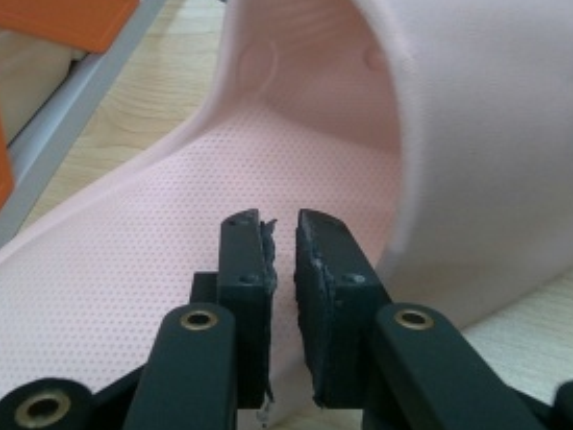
1. between the point at (38,136) and the point at (342,209) which is further from camera
The point at (38,136) is more distant.
2. between the point at (428,134) and the point at (169,349) which is further from camera
The point at (428,134) is more distant.
3. Estimate depth: the point at (336,268). In centimeters, please.
Maybe 8.2 centimeters.
4. Please tell me the depth of the point at (188,337) as seen from the camera. In centimeters, please.
Roughly 6.6 centimeters.
5. Tell me the distance between the point at (324,301) and the point at (38,136). In centimeters, please.
About 15.7 centimeters apart.
